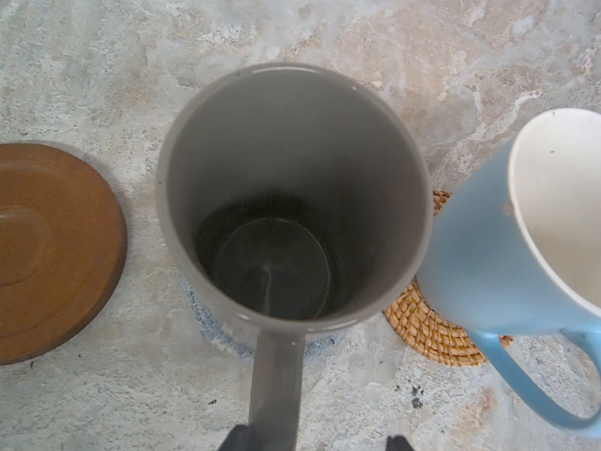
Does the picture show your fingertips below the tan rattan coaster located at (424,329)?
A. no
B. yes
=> B
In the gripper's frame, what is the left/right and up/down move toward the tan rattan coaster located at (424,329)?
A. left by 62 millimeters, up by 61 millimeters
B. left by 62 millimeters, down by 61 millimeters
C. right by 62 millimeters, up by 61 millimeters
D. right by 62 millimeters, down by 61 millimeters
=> D
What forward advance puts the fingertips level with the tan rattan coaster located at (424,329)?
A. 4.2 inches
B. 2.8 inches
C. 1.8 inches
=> A
